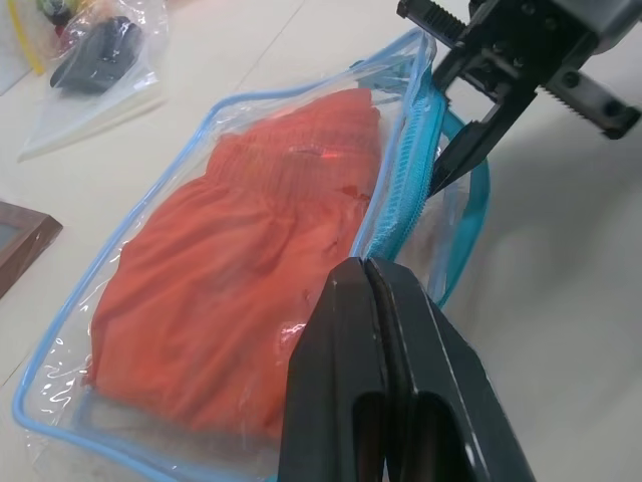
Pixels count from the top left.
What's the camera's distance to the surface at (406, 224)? It's 10.7 cm away.
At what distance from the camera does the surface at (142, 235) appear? The surface at (142, 235) sits about 19.8 cm away.
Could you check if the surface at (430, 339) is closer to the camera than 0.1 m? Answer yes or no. Yes
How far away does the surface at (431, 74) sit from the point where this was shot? It's roughly 15.9 cm from the lens.
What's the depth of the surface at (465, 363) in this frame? I'd estimate 6.1 cm.
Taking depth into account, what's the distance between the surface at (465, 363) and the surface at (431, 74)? About 13.3 cm apart.
